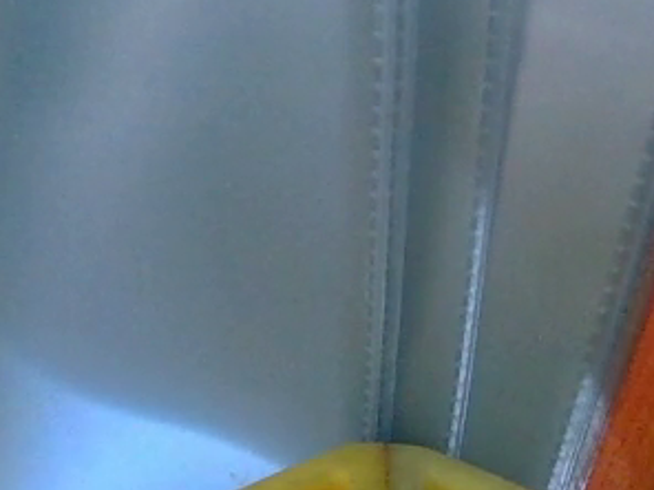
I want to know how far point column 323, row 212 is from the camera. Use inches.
3.2 inches
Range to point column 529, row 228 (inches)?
3.0 inches
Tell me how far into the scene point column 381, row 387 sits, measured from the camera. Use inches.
3.4 inches
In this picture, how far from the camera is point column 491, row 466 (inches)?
3.5 inches
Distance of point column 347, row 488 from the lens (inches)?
3.2 inches
